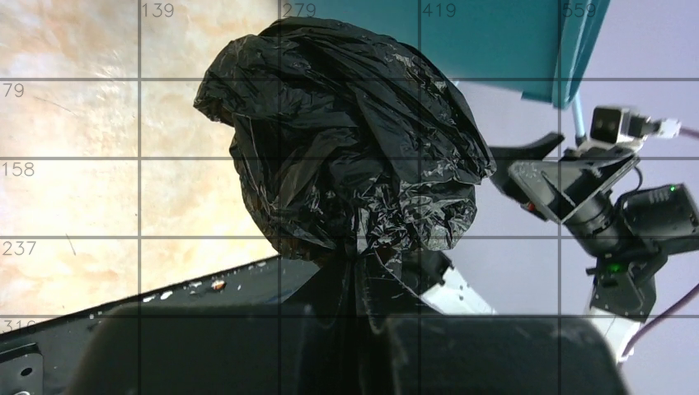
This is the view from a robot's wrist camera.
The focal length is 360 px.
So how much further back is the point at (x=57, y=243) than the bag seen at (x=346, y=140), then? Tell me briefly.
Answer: About 13.8 centimeters further away.
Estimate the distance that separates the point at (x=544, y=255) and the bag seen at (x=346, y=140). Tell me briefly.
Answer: roughly 83.7 centimeters
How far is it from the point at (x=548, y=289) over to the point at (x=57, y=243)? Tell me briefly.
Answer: Roughly 88.7 centimeters in a straight line.
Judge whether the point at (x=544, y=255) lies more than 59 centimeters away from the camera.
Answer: Yes
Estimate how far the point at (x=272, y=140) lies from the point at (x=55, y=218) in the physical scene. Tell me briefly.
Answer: About 22.8 centimeters apart.
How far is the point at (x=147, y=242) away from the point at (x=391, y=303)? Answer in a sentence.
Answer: They're about 30.7 centimeters apart.
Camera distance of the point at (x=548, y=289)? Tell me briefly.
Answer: Somewhere near 81.7 centimeters.
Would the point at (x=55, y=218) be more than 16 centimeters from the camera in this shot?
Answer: Yes
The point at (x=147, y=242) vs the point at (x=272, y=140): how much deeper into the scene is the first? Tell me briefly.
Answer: Something like 19.1 centimeters.
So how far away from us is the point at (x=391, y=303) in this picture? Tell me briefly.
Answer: Maybe 7.9 centimeters.
